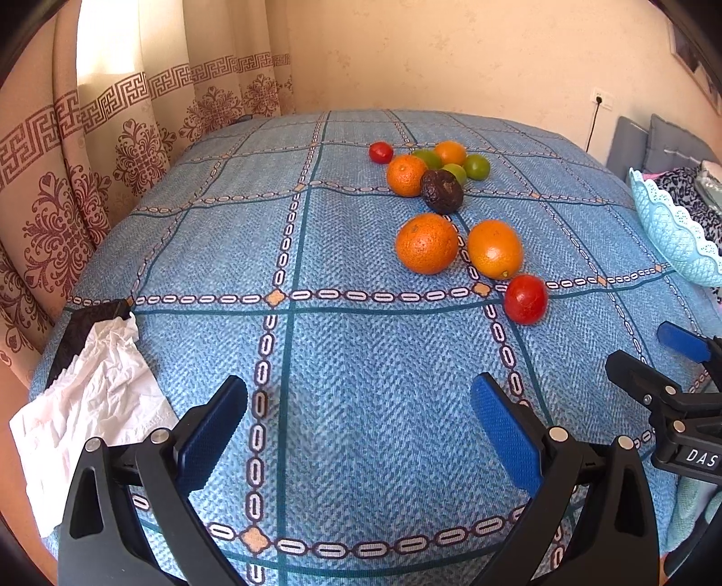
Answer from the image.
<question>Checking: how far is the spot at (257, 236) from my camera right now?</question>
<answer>Approx. 20.2 cm.</answer>
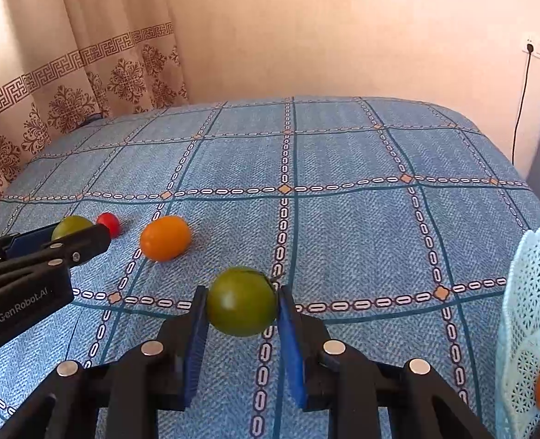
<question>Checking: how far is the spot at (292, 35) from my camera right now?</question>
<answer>Approx. 92.1 cm.</answer>
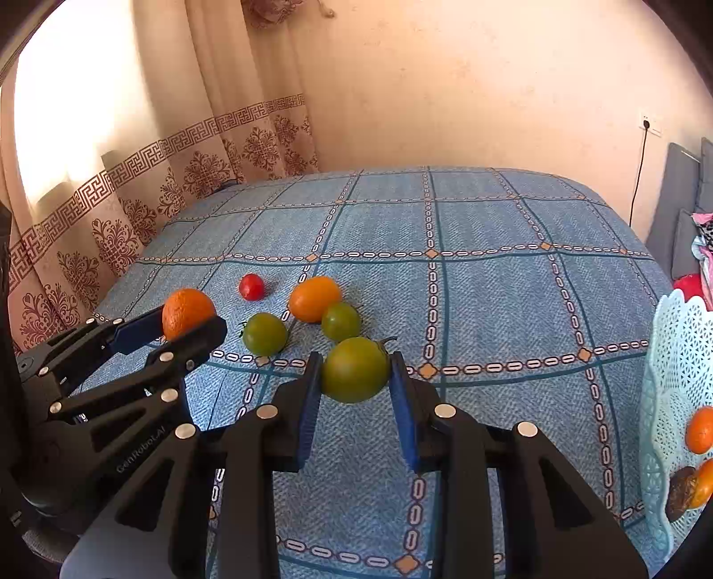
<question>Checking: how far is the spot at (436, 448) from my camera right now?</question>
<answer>Approx. 6.6 cm.</answer>
